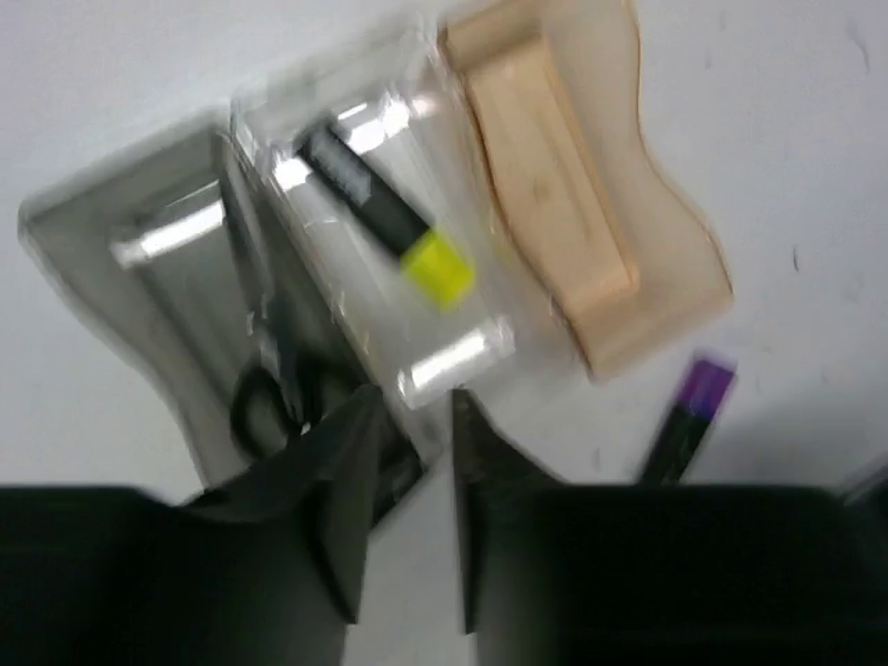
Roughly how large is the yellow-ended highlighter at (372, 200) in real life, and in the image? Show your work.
Physical size ≈ 11.0 cm
Endpoints: (305, 129), (462, 296)
Apparent size = √((462 - 305)² + (296 - 129)²) = 229 px
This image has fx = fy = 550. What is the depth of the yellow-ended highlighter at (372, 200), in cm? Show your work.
Distance = focal length × physical size / apparent size = 550 × 11.0 / 229 = 26.4 cm
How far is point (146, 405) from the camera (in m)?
0.262
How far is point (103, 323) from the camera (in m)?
0.252
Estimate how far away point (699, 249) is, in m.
0.311
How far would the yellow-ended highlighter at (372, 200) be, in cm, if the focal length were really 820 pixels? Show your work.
Distance = focal length × physical size / apparent size = 820 × 11.0 / 229 = 39.4 cm
